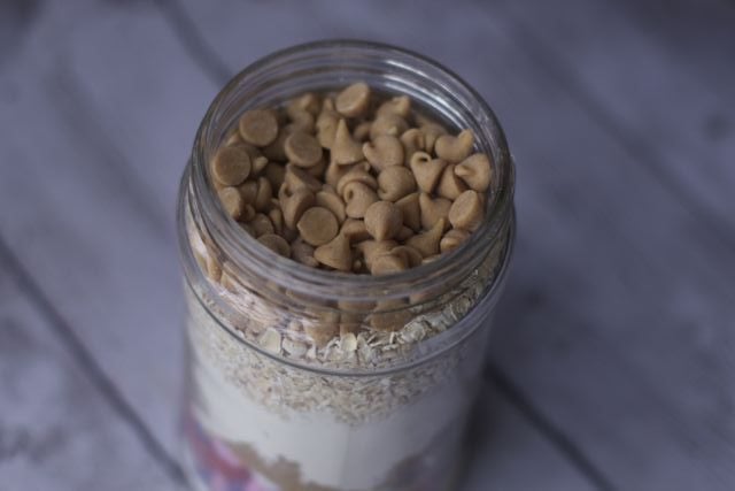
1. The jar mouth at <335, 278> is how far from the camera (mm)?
366
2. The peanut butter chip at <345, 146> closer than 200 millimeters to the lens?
No.
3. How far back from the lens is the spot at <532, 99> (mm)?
534
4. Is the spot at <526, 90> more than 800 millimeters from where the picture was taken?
No.
